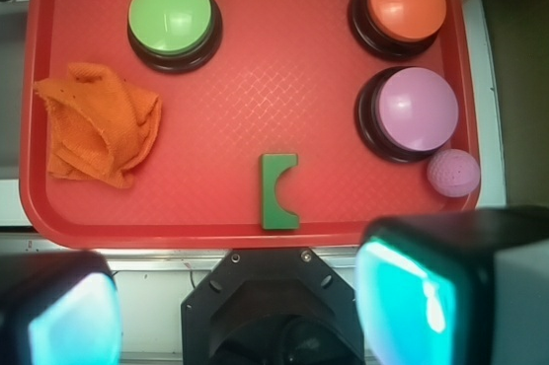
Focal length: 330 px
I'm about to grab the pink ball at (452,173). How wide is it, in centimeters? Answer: 4cm
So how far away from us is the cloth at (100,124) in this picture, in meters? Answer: 0.27m
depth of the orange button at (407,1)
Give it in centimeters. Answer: 28cm
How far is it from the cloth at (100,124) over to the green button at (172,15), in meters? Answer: 0.11m
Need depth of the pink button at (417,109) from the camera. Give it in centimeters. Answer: 26cm
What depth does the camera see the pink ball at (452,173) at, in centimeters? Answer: 27cm
